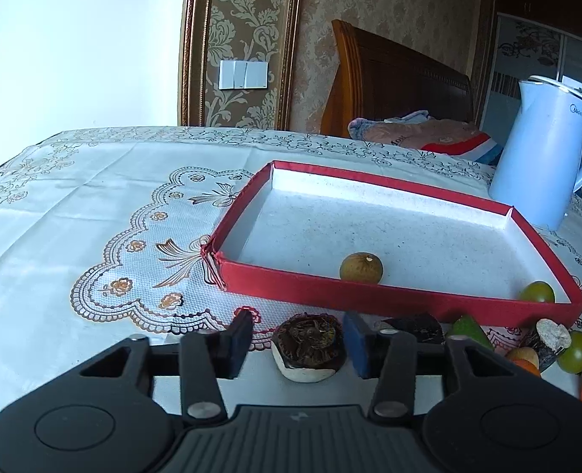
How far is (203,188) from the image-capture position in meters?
0.365

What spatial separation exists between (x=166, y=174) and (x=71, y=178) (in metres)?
0.144

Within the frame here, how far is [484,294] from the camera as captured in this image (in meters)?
0.240

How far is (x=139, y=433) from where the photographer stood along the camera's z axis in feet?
0.158

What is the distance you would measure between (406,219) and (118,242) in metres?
0.294

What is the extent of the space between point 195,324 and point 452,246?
255 millimetres

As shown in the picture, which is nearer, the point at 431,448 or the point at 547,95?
the point at 431,448

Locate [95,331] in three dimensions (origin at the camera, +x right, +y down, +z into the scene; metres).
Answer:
(-0.126, 0.061, 0.171)

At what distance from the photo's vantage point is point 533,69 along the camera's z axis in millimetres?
2359

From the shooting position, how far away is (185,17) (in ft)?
2.178

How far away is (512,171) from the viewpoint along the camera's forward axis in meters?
0.408

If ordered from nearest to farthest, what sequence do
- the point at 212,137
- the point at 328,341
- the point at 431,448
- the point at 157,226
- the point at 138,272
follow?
the point at 431,448 → the point at 328,341 → the point at 138,272 → the point at 157,226 → the point at 212,137

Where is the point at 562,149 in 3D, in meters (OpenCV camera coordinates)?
(0.410, -0.133, 0.337)

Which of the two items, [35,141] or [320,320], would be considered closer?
[320,320]

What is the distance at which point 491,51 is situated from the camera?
2531mm

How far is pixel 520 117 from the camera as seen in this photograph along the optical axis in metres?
0.383

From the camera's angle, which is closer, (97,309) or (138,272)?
(97,309)

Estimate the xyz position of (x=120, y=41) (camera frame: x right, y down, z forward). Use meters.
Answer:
(-0.447, -0.509, 0.629)

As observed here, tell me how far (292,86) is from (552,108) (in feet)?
2.893

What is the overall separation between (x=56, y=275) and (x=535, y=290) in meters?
0.391

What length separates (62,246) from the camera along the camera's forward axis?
237 mm

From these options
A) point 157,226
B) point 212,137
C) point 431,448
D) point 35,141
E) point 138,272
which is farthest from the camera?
point 35,141

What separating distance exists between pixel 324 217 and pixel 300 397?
0.201 metres
